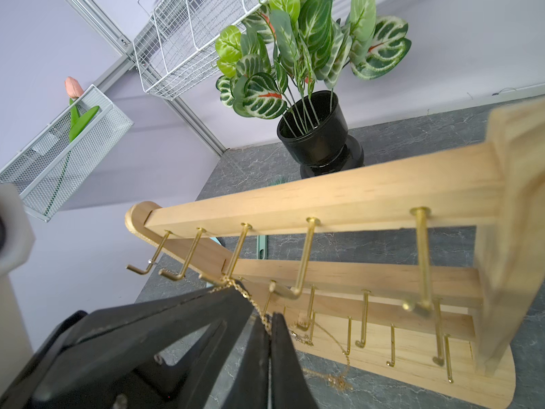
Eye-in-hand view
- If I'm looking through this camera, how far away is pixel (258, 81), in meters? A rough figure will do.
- It's about 0.28 m away.
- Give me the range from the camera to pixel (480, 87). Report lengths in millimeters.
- Somewhere near 381 mm.
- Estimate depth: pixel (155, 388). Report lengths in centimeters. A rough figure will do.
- Roughly 9 cm from the viewpoint.
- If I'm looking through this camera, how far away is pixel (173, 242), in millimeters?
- I'd say 188 mm.
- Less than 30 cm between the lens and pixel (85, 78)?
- nope
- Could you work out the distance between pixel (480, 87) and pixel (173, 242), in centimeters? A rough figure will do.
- Around 51 cm.
